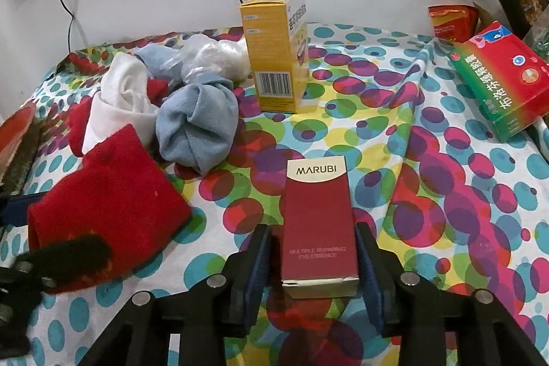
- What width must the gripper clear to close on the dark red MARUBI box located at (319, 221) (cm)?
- About 2.8 cm, judging by the image.
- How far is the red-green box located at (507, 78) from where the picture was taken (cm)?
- It's about 15.3 cm away.
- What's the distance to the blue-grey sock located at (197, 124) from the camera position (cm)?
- 13.3 cm or so.
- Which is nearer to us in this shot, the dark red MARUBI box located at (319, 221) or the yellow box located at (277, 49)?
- That's the dark red MARUBI box.
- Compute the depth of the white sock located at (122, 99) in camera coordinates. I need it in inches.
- Looks like 4.9 in.
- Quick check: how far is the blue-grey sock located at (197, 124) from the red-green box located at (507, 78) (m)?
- I get 0.227 m.
